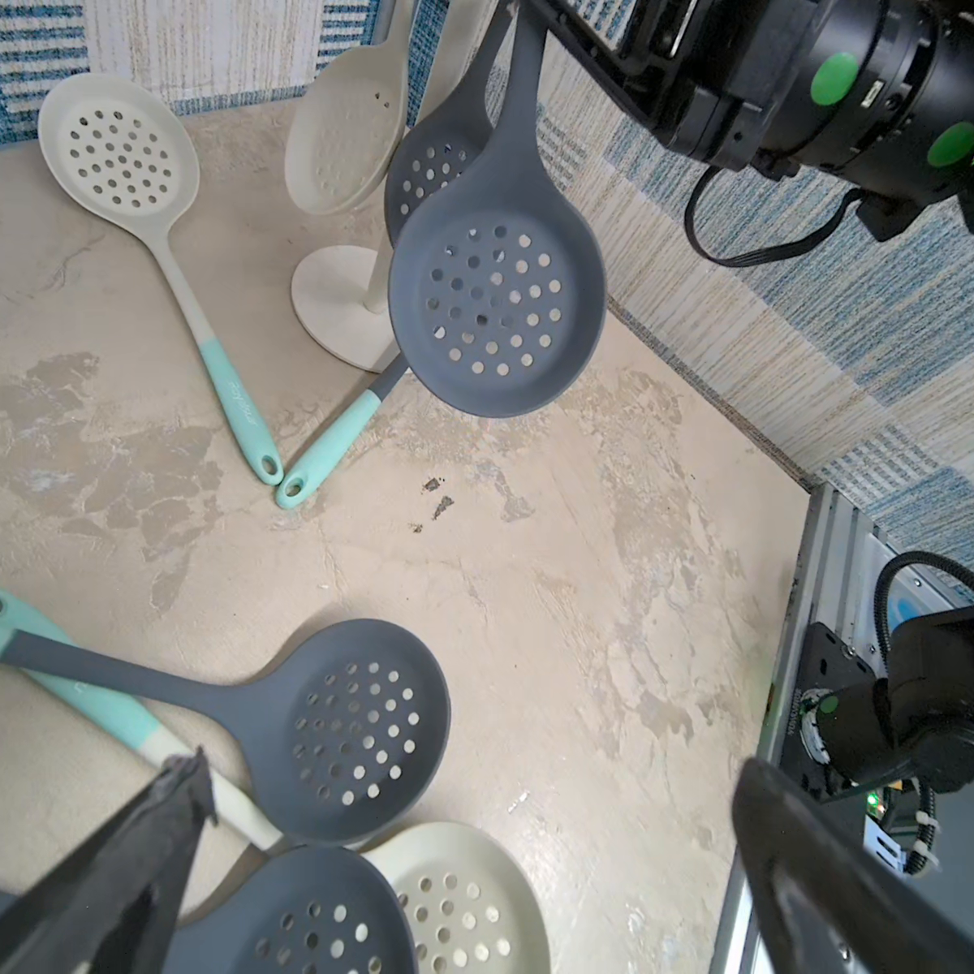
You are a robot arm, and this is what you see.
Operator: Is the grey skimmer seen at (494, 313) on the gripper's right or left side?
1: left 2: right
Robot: 2: right
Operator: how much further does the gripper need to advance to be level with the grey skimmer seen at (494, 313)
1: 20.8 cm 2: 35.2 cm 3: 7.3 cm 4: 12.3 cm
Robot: 1: 20.8 cm
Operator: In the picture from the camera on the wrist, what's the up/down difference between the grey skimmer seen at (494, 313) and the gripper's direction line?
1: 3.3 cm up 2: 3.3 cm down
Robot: 1: 3.3 cm up
